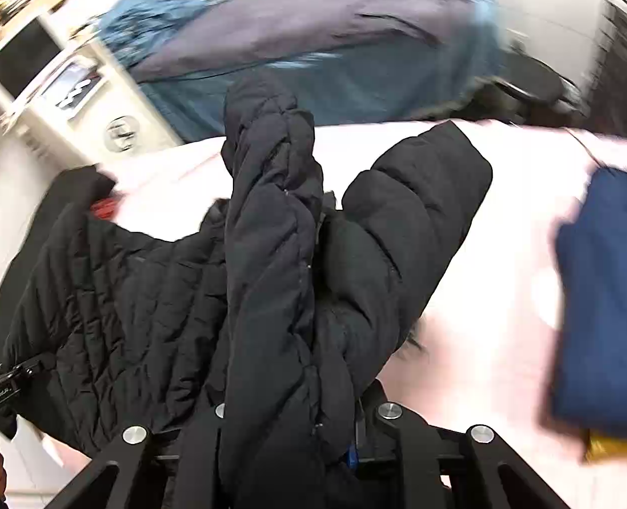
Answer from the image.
Q: Say how far the spot at pixel [162, 300] is from the spot at pixel [202, 331]. Answer in centimeters. Use a full sentence.
A: The actual distance between the spot at pixel [162, 300] and the spot at pixel [202, 331] is close to 3.9cm.
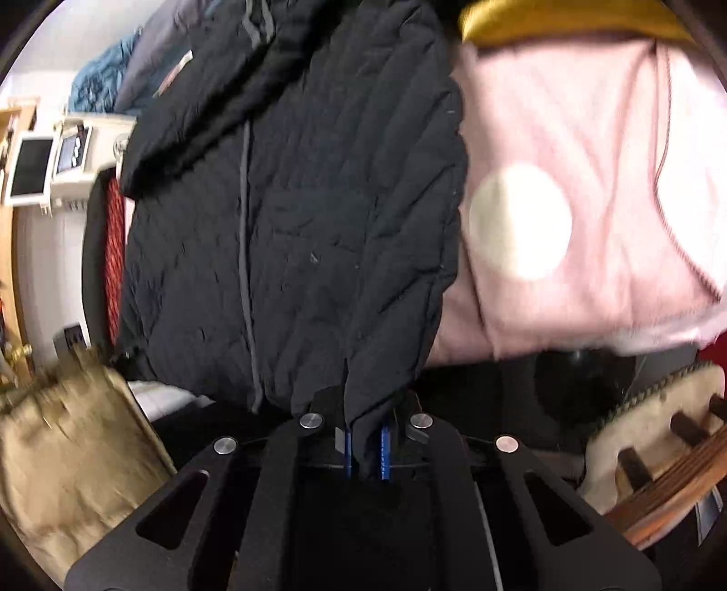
Q: Say how far the spot at pixel [231, 226] is from the spot at pixel [331, 75]. Answer in centimeters. Use a full sentence.
A: The actual distance between the spot at pixel [231, 226] and the spot at pixel [331, 75] is close to 13.6cm.
